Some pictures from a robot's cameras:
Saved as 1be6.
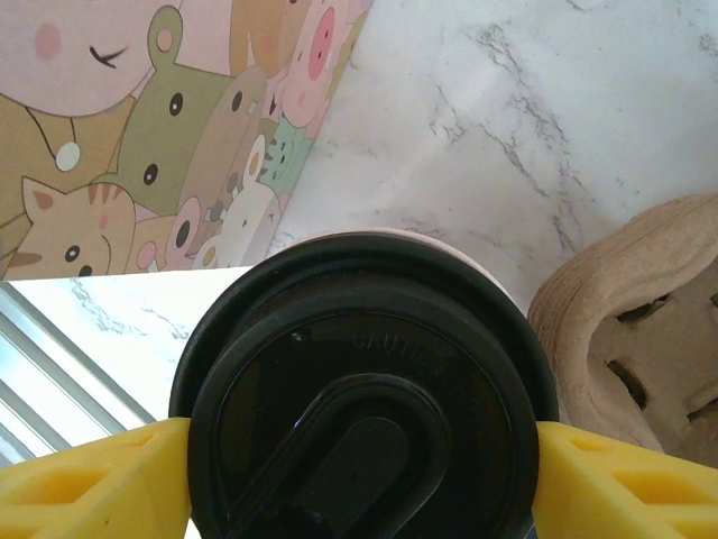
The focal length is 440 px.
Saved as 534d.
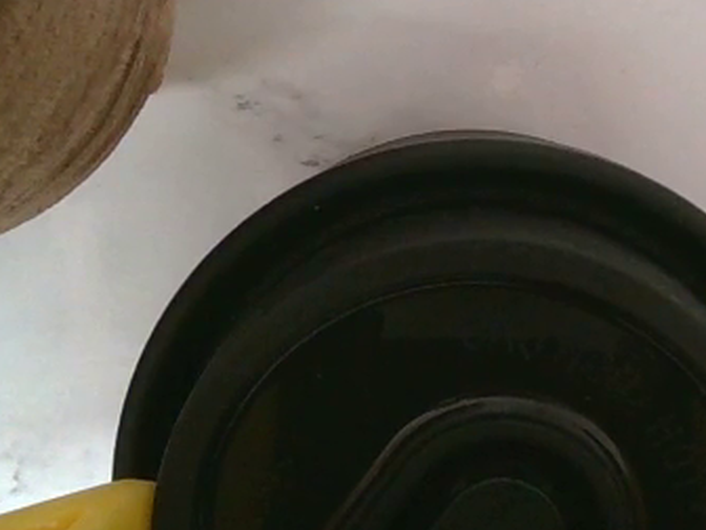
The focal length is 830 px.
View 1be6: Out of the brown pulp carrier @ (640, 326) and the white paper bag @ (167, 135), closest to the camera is the white paper bag.
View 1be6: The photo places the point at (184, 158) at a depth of 11.9 centimeters.
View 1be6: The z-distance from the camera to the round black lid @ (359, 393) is 8.2 centimeters.
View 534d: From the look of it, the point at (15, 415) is 15.7 centimeters from the camera.
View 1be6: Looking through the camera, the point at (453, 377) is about 8.4 centimeters away.
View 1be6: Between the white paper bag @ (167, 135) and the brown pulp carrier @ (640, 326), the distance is 17.5 centimeters.
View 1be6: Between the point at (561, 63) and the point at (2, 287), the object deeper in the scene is the point at (2, 287).
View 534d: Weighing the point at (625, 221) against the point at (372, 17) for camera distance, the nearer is the point at (625, 221).
